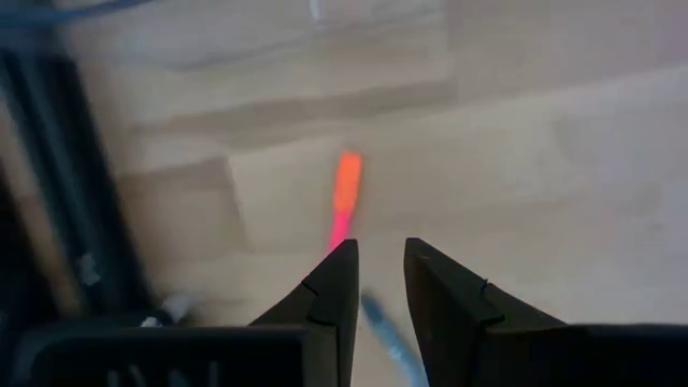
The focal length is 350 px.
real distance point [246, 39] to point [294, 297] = 12.7 centimeters.
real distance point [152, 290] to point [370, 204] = 12.1 centimeters.
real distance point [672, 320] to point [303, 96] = 20.3 centimeters.
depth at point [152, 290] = 17.9 centimeters.
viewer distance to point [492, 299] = 6.6 centimeters.
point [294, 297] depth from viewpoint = 6.8 centimeters.
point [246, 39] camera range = 15.2 centimeters.
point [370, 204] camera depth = 16.3 centimeters.
